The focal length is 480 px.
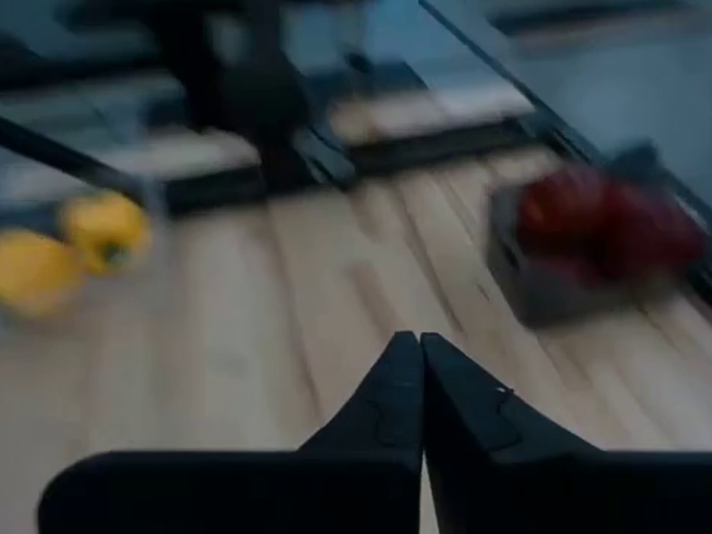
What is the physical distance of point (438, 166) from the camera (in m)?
0.635

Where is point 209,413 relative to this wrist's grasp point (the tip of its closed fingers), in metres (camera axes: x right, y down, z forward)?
(-0.136, 0.102, 0.295)

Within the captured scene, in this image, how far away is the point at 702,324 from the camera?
0.440 metres

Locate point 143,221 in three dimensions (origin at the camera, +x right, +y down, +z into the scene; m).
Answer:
(-0.213, -0.045, 0.491)

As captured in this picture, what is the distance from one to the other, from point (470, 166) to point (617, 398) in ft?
1.137

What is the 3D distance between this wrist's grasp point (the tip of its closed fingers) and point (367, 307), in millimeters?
366

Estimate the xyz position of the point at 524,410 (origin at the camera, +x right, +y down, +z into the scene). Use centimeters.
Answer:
(2.4, 2.1, 6.9)

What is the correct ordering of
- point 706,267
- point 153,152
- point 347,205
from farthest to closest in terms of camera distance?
point 153,152, point 347,205, point 706,267

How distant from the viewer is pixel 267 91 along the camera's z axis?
503 millimetres

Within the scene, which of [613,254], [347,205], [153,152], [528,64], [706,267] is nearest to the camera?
[613,254]

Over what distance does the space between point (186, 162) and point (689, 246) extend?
0.583 metres

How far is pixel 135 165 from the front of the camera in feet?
2.158

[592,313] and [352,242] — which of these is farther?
[352,242]

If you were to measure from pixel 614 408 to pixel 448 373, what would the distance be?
37.6 centimetres

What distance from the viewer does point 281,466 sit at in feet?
0.115

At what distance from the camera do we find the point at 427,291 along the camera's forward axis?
484 millimetres

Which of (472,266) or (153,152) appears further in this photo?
(153,152)

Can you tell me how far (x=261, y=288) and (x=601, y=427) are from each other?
0.335 meters

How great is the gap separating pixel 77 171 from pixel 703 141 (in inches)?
98.37

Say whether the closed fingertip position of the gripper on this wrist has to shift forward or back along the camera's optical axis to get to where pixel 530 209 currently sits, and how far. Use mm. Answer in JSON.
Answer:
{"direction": "forward", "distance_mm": 309}

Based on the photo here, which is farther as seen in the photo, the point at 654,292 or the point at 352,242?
the point at 352,242

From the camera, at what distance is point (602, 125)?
7.411 feet

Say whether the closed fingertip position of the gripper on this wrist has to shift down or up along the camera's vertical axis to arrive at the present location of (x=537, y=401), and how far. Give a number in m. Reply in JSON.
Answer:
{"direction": "down", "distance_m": 0.093}

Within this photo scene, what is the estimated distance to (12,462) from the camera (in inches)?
15.05

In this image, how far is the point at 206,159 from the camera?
649mm

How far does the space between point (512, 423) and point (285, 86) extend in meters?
0.495

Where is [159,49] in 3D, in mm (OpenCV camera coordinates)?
(-333, -368, 828)
